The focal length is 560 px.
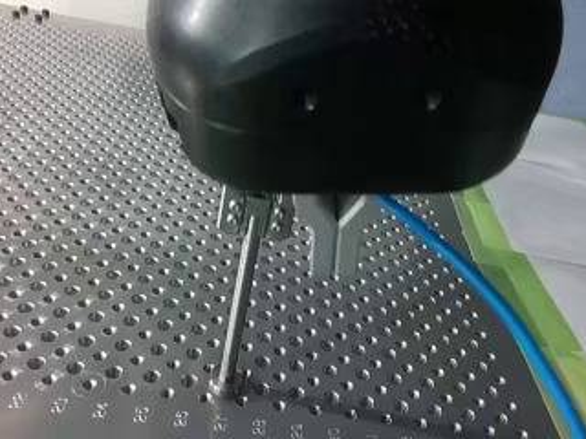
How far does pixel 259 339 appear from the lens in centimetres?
34.0

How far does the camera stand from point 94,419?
0.887 ft

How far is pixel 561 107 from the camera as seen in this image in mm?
955

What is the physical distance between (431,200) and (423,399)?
0.26 meters

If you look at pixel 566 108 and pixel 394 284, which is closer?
pixel 394 284

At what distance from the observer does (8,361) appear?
29.0 cm

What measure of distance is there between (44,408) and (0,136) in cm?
30.3

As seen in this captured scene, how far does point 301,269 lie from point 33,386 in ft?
0.63

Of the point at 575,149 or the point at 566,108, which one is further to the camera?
the point at 566,108

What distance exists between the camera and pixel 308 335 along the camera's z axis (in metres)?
0.35

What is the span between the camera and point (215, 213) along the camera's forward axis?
1.463ft

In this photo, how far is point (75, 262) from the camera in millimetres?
365

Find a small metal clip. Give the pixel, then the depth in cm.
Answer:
[260, 209], 23.9 cm

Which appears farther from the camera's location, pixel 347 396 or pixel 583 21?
pixel 583 21

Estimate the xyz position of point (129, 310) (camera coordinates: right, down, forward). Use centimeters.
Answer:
(-10.0, 5.5, 33.7)

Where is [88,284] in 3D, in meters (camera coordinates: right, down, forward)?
(-0.129, 0.041, 0.352)

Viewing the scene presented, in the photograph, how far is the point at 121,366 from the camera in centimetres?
30.0

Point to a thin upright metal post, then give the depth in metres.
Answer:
(237, 310), 0.270 metres

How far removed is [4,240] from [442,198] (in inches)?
14.97
